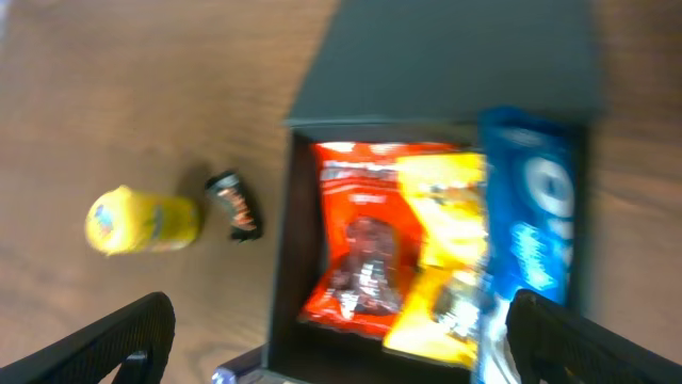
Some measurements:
In this image, is point (555, 251) over 20 inches away from the camera?

No

distance from camera to point (520, 205)?

7.3 inches.

Work out how far point (296, 329) is from point (227, 76).

Roughly 11.2 inches in a straight line.

What's the distance to point (303, 262) from the camera position?

Around 11.1 inches.

By how much does the camera's distance to point (227, 76) exceed its distance to point (313, 92)?

By about 4.9 inches.

Depth estimate for point (526, 28), please.

Somewhere near 9.4 inches.

What is the true 3D distance from point (526, 28) to point (313, 92)?

That's roughly 6.2 inches.

Please tell me the depth of point (296, 329) as seen from the camera.

About 10.8 inches.

